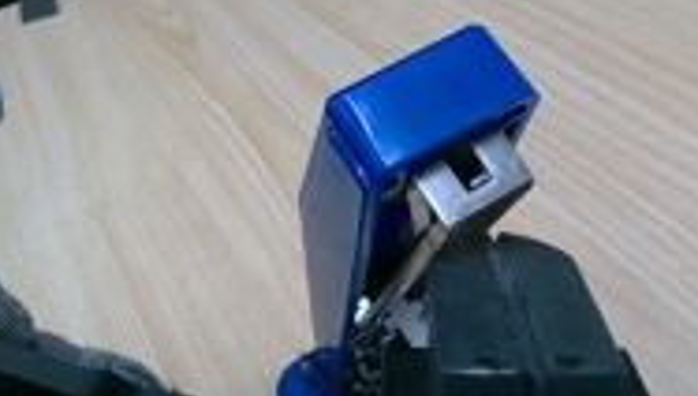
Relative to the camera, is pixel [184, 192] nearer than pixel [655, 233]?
nope

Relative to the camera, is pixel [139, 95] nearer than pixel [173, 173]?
nope

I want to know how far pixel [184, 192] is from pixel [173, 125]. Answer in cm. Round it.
approximately 5 centimeters

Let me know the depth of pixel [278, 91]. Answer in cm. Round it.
approximately 35 centimeters

